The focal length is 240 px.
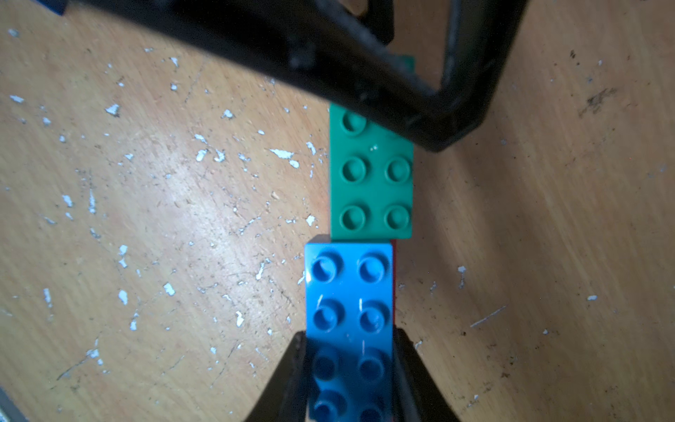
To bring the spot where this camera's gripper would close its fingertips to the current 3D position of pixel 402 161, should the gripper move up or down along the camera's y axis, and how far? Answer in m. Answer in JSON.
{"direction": "up", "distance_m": 0.066}

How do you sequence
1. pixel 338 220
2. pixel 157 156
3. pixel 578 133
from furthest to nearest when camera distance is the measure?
pixel 578 133 → pixel 157 156 → pixel 338 220

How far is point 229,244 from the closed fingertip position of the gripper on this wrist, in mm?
104

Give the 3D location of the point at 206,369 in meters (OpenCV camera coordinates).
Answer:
(-0.094, 0.105, 0.165)

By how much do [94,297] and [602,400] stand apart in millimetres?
389

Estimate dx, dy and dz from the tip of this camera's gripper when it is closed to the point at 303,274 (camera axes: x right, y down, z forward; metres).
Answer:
(-0.027, -0.009, 0.069)

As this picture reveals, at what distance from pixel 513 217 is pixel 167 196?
24.2 cm

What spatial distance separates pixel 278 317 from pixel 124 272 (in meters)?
0.105

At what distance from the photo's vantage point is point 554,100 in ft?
0.557

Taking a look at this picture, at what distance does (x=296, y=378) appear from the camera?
0.071 metres

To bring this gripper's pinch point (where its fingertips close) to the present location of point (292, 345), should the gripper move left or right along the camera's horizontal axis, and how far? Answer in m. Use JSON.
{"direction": "left", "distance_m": 0.018}

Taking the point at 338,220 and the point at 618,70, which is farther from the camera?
the point at 618,70

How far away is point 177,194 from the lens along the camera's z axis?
0.155 m

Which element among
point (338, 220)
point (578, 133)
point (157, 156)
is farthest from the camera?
point (578, 133)

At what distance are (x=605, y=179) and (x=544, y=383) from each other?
0.154 m

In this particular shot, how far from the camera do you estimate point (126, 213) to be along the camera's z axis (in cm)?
15.4

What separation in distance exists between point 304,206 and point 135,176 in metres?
0.110

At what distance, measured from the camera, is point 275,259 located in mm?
163

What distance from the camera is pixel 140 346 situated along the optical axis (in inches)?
6.32

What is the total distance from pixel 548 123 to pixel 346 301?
0.194 meters

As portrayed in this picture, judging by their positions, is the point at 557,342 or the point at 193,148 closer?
the point at 193,148

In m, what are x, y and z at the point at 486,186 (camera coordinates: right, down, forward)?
(0.104, -0.015, 0.170)

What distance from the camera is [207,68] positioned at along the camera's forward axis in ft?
0.494

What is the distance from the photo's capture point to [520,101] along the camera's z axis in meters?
0.168

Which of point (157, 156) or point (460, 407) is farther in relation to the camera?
point (460, 407)

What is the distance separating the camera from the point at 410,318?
0.173m

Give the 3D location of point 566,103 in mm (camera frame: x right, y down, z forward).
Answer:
(164, -71, 171)
